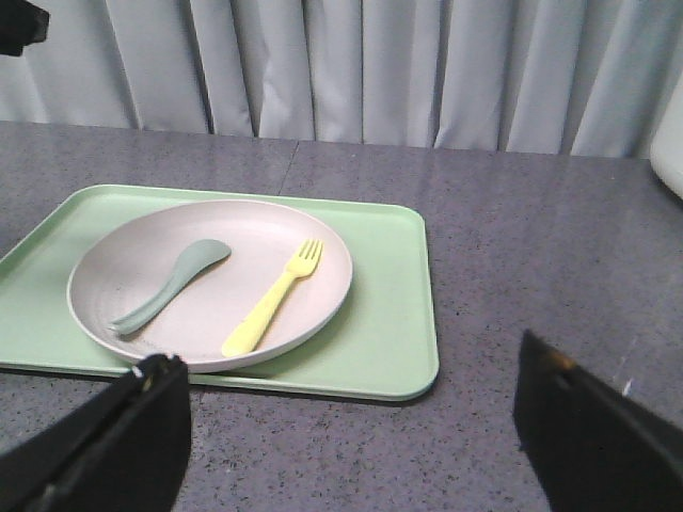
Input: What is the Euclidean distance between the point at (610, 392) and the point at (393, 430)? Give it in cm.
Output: 27.6 cm.
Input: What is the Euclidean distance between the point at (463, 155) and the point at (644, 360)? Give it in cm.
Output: 39.6 cm.
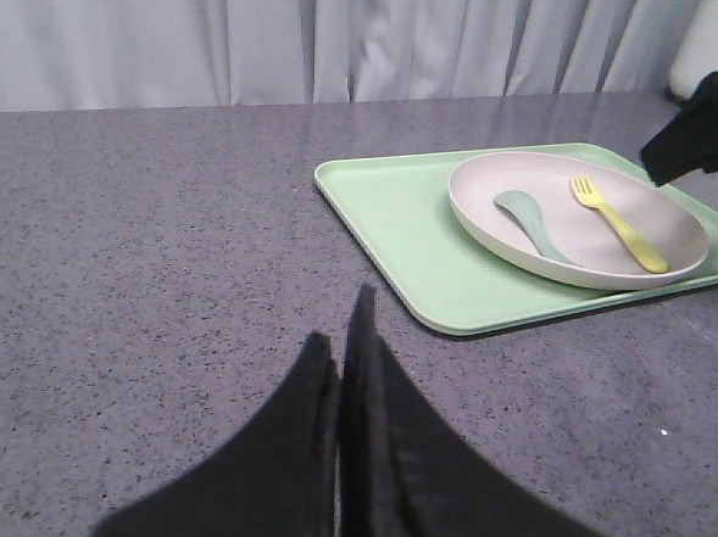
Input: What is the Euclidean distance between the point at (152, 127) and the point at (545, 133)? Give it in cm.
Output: 48.9 cm.
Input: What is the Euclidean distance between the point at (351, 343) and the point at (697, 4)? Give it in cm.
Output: 104.5 cm.
